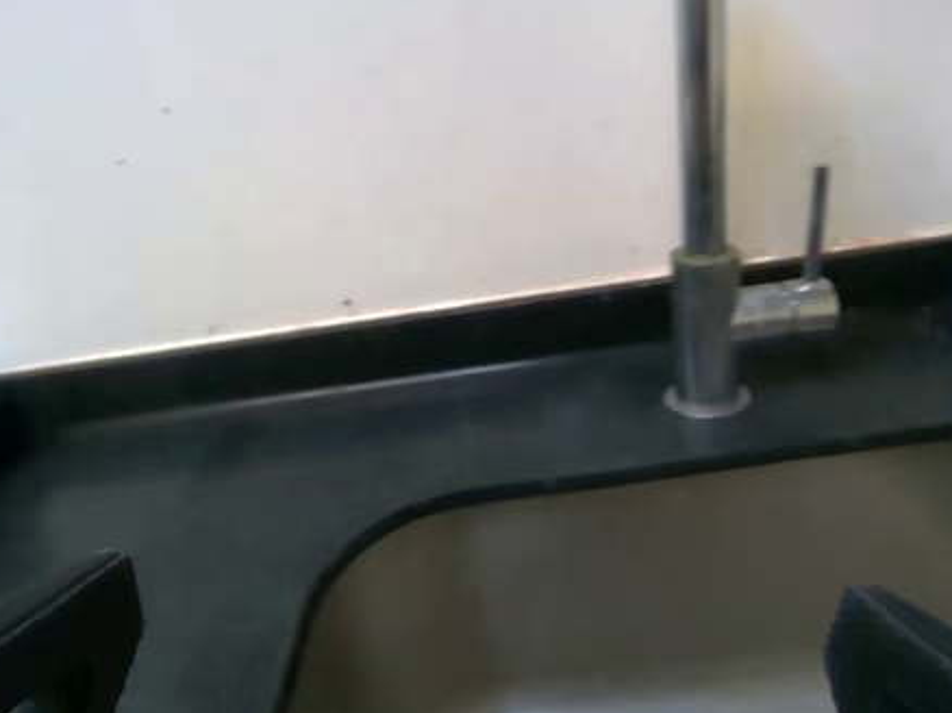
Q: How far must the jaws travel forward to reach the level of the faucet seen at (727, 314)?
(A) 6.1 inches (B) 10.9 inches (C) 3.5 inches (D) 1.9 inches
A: B
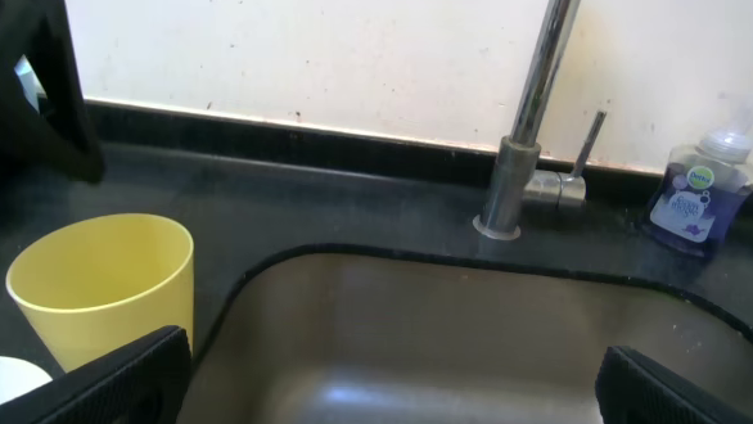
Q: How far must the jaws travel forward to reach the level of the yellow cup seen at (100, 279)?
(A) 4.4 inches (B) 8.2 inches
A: A
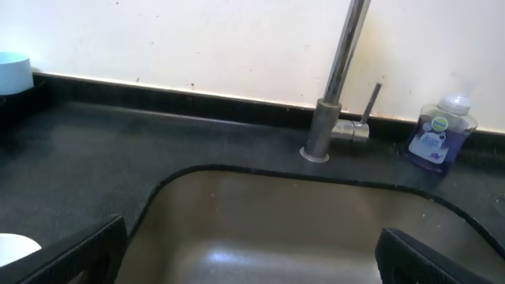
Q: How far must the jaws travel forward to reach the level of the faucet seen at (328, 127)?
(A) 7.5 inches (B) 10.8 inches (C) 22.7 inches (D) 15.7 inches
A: B
